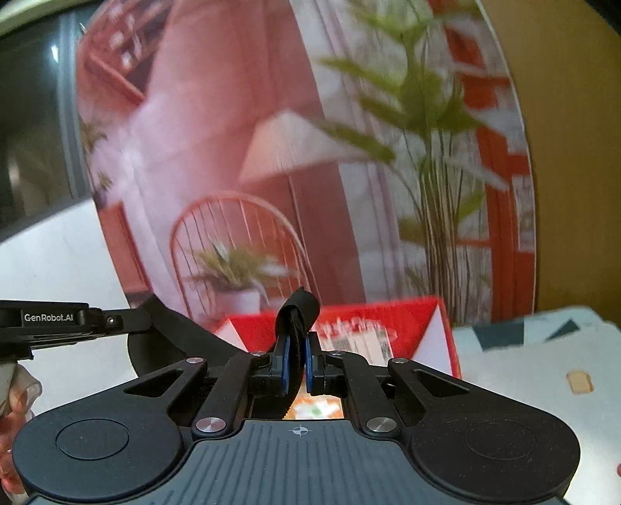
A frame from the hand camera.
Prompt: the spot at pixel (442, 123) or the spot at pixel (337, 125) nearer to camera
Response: In the depth comparison of the spot at pixel (442, 123) and the spot at pixel (337, 125), the closer one is the spot at pixel (442, 123).

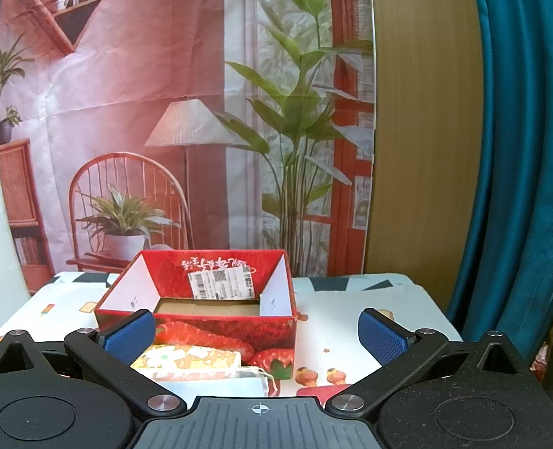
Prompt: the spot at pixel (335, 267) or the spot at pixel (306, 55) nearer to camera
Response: In the depth comparison of the spot at pixel (335, 267) and the spot at pixel (306, 55), the closer one is the spot at pixel (306, 55).

